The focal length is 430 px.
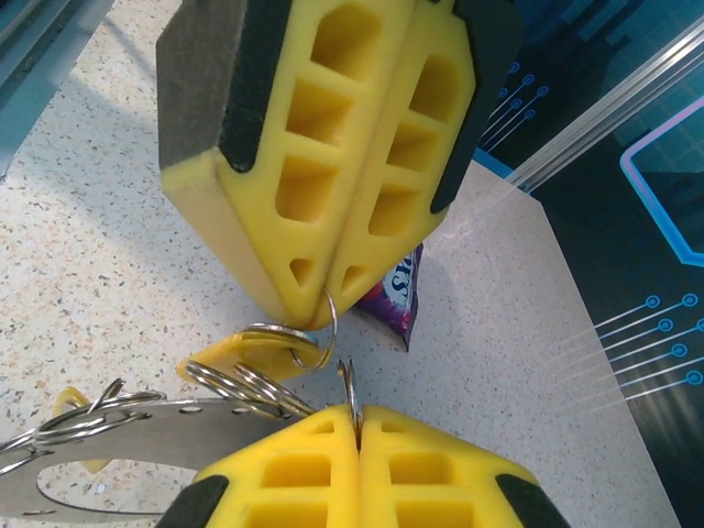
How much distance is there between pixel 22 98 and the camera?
0.966 ft

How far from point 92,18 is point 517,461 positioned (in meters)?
0.542

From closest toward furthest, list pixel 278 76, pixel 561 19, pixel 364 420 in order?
pixel 278 76, pixel 364 420, pixel 561 19

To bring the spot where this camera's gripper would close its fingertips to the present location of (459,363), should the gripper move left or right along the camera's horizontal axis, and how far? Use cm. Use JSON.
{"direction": "right", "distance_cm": 9.9}

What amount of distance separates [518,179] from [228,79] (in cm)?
84.2

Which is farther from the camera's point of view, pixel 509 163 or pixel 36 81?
pixel 509 163

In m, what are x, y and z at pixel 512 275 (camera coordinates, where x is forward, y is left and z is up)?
(0.572, -0.211, -0.009)

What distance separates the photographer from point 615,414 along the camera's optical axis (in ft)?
1.765

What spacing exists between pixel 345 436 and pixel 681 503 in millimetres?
620

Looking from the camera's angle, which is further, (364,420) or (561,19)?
(561,19)

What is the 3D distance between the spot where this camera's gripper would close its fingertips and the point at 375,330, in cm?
27.5

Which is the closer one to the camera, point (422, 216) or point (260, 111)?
point (260, 111)

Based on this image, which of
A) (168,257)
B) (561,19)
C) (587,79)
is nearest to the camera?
(168,257)

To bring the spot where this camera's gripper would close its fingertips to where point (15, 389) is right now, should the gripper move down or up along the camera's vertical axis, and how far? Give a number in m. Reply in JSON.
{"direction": "down", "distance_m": 0.023}

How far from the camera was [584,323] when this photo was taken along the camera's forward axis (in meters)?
0.629

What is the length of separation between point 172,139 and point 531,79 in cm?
73.3

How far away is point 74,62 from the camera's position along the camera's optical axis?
1.082ft

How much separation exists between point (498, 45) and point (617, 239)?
69.2 centimetres

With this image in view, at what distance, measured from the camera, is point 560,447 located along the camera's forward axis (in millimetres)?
433

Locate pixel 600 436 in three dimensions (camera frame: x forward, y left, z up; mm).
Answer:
(490, -283, -193)

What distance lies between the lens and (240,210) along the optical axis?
6.7 cm

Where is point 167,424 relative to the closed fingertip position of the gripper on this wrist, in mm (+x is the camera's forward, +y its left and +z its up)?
(16, 49, -5)

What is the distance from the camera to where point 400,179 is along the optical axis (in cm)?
8.2

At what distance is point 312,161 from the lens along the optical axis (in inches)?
2.75

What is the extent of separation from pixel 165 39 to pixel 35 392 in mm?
198

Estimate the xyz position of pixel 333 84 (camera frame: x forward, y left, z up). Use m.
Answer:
(0.066, 0.003, 0.028)

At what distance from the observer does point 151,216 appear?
0.973 ft
